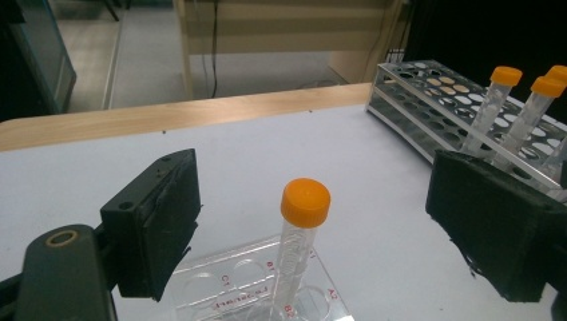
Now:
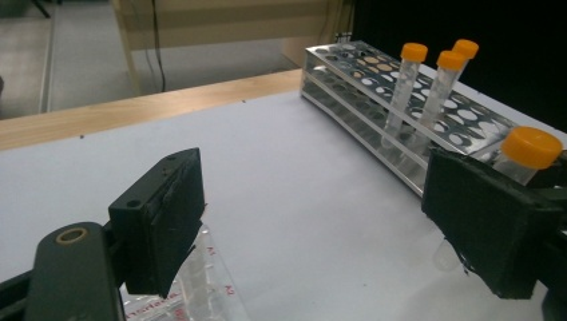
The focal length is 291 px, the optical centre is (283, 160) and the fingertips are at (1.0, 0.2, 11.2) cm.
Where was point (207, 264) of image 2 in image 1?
[309, 266]
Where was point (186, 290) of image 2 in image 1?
[278, 288]
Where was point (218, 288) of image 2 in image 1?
[320, 290]
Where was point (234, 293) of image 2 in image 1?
[337, 297]
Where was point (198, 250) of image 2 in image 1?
[299, 252]
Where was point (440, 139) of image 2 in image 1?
[529, 167]
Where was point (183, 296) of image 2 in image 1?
[274, 292]
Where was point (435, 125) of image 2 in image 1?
[519, 151]
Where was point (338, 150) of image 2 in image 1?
[406, 168]
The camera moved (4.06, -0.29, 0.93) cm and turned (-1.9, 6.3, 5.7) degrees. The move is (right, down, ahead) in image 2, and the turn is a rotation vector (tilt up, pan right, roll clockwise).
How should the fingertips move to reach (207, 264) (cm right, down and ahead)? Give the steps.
In image 1: (309, 266)
Lens distortion: small
With the camera's turn undone = (309, 266) rotated by (1.9, -6.3, -5.7) degrees = (287, 253)
Parallax in x = 287 − 207 = 80 px
Pixels from centre = 287 − 283 = 4 px
Depth = (focal length × move right − pixels from centre × move ahead) ÷ parallax = (291 × 4.06 − 4 × 0.93) ÷ 80 = (1181.46 − 3.72) ÷ 80 = 1177.74 ÷ 80 = 14.7 cm
Right of the camera = (x − centre x) × depth ÷ focal length = (207 − 283) × 14.7 ÷ 291 = -3.8 cm
Down from the camera = (y − centre y) × depth ÷ focal length = (264 − 160) × 14.7 ÷ 291 = 5.3 cm
From the fingertips = (right, down, depth) − fingertips = (-3.8, 5.3, 14.7) − (1.0, 0.2, 11.2) = (-4.8, 5.1, 3.5) cm
Between the fingers? no
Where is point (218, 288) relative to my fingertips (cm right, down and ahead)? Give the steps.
In image 1: (320, 290)
Lens distortion: small
With the camera's turn undone = (320, 290) rotated by (1.9, -6.3, -5.7) degrees = (299, 275)
Parallax in x = 299 − 218 = 81 px
Pixels from centre = 299 − 283 = 16 px
Depth = (focal length × move right − pixels from centre × move ahead) ÷ parallax = (291 × 4.06 − 16 × 0.93) ÷ 81 = (1181.46 − 14.88) ÷ 81 = 1166.58 ÷ 81 = 14.4 cm
Right of the camera = (x − centre x) × depth ÷ focal length = (218 − 283) × 14.4 ÷ 291 = -3.2 cm
Down from the camera = (y − centre y) × depth ÷ focal length = (288 − 160) × 14.4 ÷ 291 = 6.3 cm
From the fingertips = (right, down, depth) − fingertips = (-3.2, 6.3, 14.4) − (1.0, 0.2, 11.2) = (-4.2, 6.1, 3.2) cm
Between the fingers? no
